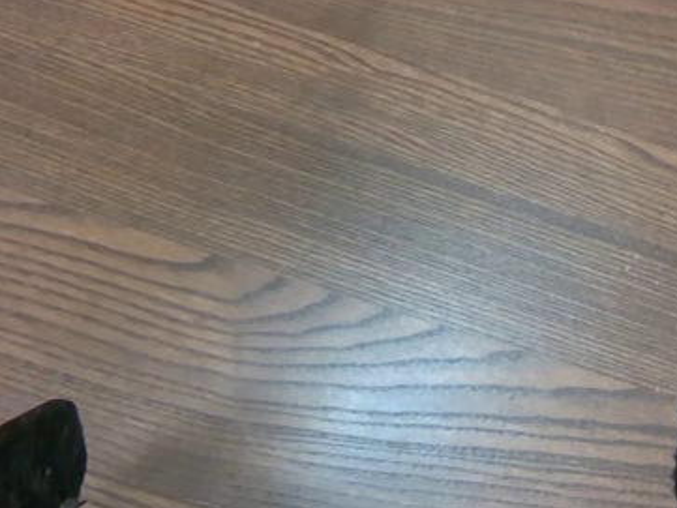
From this vantage point, how far off is the surface at (434, 308)?
About 0.345 m.
Tell me how far it is between the surface at (638, 225) and the surface at (366, 315).
About 0.185 m.
What's the z-distance of the surface at (617, 388) from the camera?
About 0.340 m.
If I drew a straight line from the surface at (436, 396) to the surface at (580, 229), how long would it be?
About 0.139 m.
